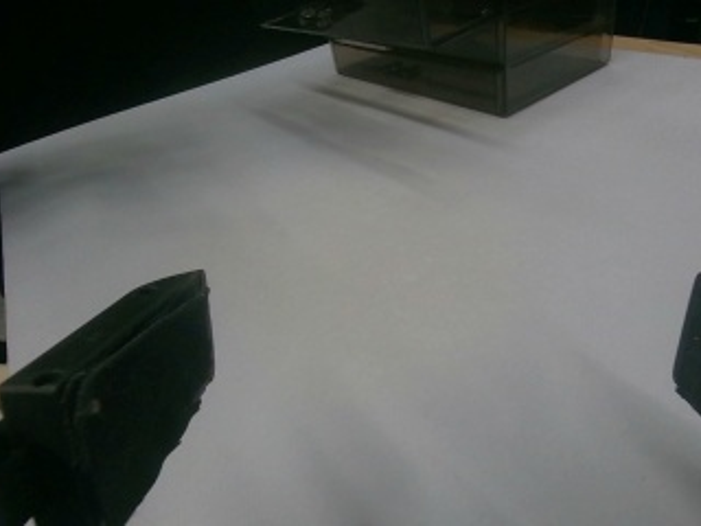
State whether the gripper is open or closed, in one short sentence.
The gripper is open.

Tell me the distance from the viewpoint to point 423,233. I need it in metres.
0.250 meters.

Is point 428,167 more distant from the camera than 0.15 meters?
Yes.

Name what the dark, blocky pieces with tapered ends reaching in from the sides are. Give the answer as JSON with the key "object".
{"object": "gripper fingers"}

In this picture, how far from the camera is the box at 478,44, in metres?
0.326 meters.

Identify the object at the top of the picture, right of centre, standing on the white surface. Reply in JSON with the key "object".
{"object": "transparent smoky-grey plastic box"}

